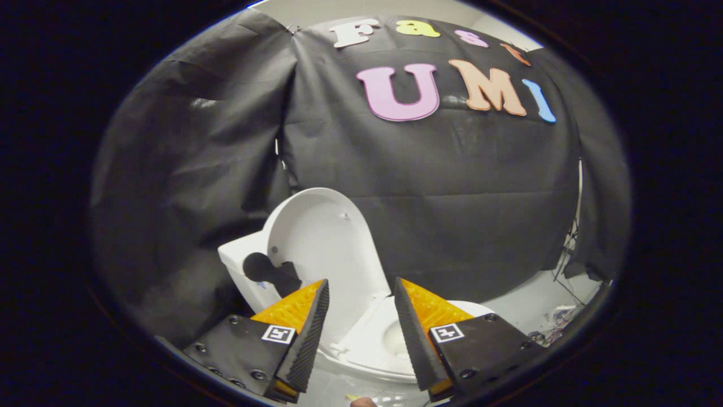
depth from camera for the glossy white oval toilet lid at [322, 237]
I'd say 37.3 cm.
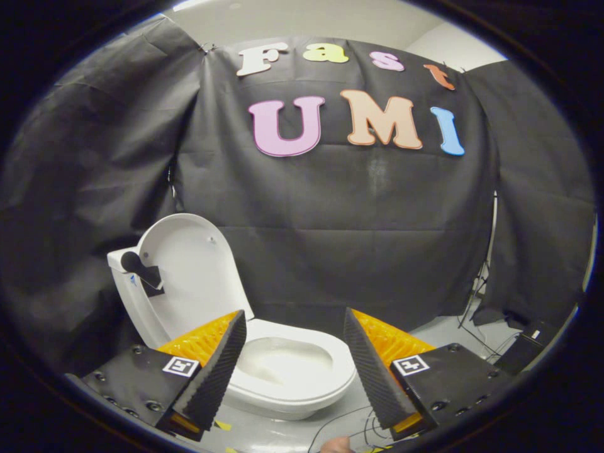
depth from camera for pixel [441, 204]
I'd say 70.1 cm.
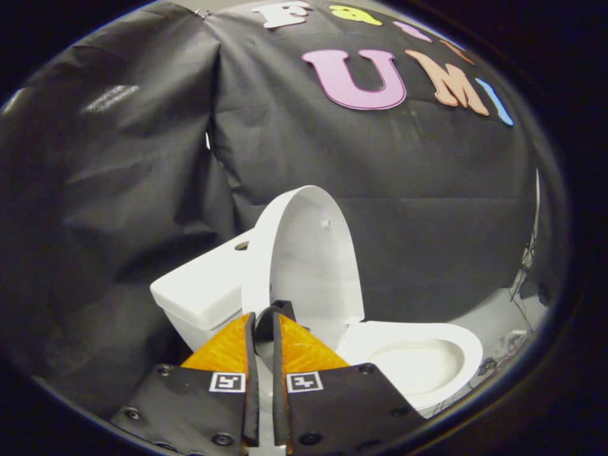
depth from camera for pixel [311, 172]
I'd say 56.6 cm.
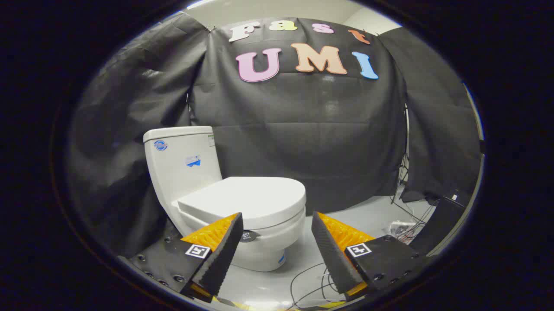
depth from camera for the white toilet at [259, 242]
I'd say 25.1 cm.
